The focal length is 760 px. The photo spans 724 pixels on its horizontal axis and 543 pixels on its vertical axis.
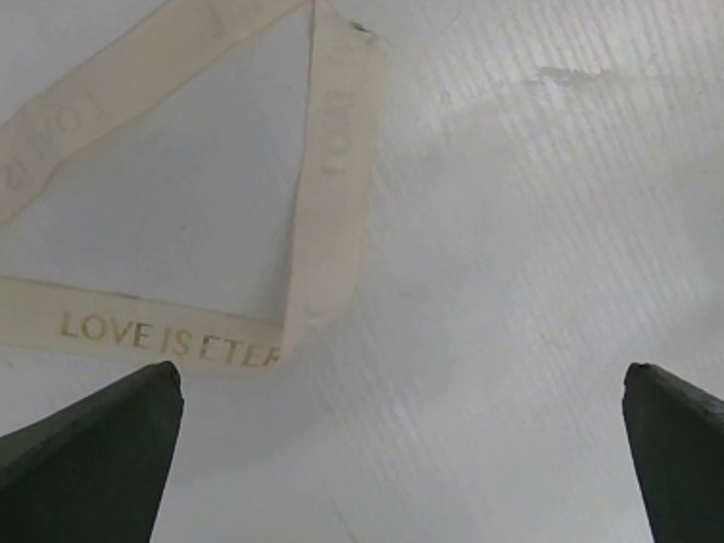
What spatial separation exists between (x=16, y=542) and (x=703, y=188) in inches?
9.74

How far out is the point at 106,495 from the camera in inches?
4.52

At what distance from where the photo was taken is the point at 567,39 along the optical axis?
0.253 metres

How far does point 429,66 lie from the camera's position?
0.257 metres

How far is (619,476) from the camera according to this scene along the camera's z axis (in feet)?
0.963

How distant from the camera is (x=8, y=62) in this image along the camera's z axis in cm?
26.2

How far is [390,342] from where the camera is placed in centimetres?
28.2

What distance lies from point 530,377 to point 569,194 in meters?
0.071

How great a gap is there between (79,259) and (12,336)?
4.1 cm

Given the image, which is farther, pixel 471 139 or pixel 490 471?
pixel 490 471

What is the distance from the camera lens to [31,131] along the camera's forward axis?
10.53 inches

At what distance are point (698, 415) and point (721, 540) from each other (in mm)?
18

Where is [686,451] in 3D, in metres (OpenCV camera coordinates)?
(0.050, 0.028, 0.112)

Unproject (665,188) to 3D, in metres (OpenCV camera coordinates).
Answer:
(0.109, -0.030, 0.265)

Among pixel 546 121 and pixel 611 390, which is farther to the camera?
pixel 611 390

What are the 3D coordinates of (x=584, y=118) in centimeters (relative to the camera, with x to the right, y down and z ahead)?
(7.8, -5.3, 25.9)

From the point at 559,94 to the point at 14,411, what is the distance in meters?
0.234

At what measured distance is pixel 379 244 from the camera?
0.272 metres

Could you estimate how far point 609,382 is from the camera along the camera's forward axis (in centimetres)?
28.4

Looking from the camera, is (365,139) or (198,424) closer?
(365,139)

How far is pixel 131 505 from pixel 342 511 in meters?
0.188
